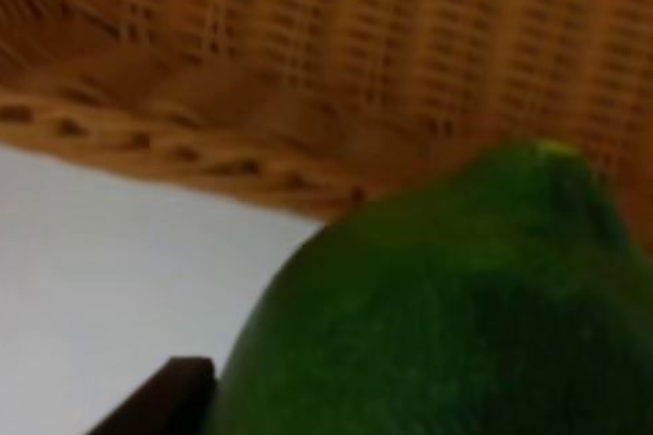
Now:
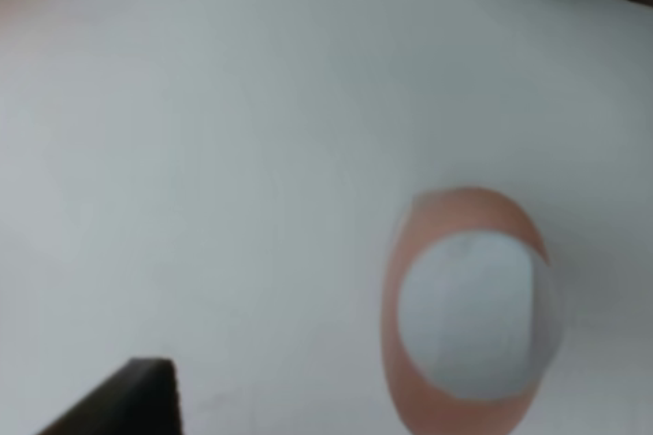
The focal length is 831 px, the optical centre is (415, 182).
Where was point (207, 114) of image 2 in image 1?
out of view
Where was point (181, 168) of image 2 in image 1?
out of view
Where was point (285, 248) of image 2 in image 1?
out of view
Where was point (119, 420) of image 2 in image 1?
on the gripper
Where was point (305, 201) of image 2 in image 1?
out of view
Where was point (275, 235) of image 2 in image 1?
out of view
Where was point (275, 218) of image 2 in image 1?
out of view
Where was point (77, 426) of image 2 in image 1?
on the gripper
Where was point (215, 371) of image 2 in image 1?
out of view
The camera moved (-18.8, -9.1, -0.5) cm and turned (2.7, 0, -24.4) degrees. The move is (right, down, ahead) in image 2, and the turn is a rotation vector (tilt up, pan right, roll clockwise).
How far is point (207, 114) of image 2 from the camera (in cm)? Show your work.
Match in image 1: out of view, so can't triangulate
Depth ≈ 25.1 cm
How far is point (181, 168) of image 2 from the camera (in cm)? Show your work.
Match in image 1: out of view, so can't triangulate
Depth ≈ 25.0 cm
